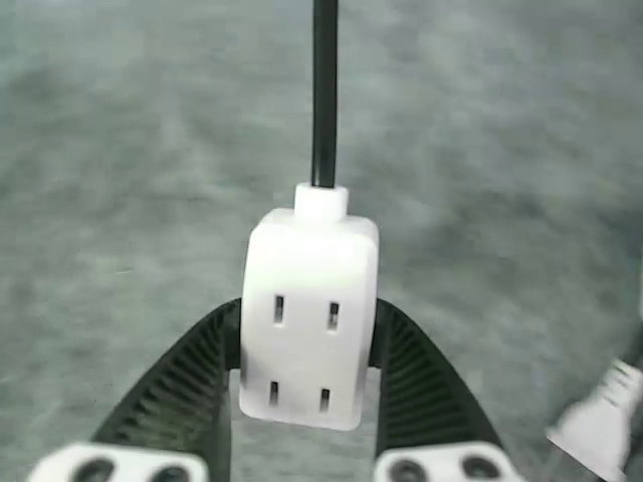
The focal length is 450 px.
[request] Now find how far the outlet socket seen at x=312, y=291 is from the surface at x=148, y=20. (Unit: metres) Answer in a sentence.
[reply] That's roughly 0.107 m.
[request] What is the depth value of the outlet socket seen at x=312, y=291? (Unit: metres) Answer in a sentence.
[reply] It's 0.102 m away.
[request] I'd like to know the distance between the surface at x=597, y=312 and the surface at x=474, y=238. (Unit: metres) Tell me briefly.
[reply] Best guess: 0.053 m.
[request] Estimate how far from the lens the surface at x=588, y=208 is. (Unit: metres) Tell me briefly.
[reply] Around 0.155 m.
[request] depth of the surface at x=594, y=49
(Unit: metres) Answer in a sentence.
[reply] I'd say 0.146 m.
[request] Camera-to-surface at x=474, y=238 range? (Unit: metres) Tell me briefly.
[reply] Approximately 0.157 m.
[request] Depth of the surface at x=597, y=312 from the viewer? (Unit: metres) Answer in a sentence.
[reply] I'd say 0.163 m.
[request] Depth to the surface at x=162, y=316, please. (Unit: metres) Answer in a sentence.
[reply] Its depth is about 0.165 m.
